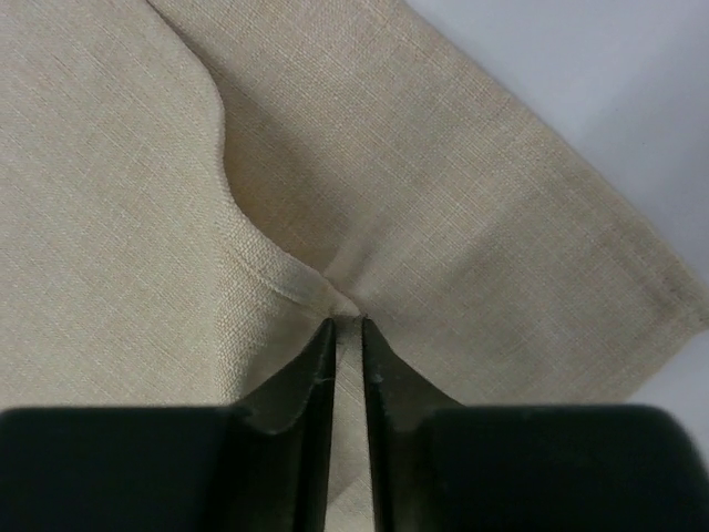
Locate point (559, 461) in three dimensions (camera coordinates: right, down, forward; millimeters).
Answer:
(15, 14, 31)

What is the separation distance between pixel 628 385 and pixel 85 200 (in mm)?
201

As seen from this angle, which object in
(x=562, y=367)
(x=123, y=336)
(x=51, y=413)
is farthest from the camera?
(x=123, y=336)

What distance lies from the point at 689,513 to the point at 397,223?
0.118 meters

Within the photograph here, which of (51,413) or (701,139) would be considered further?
(701,139)

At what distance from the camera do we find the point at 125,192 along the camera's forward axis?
155 mm

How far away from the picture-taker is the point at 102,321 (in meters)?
0.171

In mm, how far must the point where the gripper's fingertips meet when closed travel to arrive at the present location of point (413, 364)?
27

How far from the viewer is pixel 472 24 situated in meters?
0.125

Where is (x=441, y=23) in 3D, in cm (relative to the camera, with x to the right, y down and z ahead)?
(2.6, -7.1, 12.6)

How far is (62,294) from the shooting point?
0.559 ft

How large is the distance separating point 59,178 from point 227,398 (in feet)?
0.334

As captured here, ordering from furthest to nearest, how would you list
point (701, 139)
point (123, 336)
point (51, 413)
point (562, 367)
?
point (123, 336) > point (562, 367) > point (701, 139) > point (51, 413)

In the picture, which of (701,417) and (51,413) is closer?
(51,413)

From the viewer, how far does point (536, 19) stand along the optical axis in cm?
12.1

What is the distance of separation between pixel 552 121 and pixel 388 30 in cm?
5.6

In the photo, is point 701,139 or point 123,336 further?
point 123,336

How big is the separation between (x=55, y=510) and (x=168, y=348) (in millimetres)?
150

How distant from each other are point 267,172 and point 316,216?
0.072ft

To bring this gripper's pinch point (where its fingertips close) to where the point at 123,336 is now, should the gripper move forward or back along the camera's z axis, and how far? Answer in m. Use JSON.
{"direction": "forward", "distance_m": 0.022}

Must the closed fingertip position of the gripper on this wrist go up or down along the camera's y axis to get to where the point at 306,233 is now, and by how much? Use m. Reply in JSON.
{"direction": "up", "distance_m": 0.032}

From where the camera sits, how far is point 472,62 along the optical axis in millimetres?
126

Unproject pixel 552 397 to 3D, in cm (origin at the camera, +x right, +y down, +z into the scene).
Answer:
(6.8, 4.5, 14.7)

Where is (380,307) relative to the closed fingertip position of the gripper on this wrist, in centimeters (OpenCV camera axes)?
(1.2, -0.7, 0.1)

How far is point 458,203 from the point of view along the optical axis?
0.137 meters

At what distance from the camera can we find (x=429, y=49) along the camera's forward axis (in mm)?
127

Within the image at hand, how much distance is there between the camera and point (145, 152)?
0.150 meters
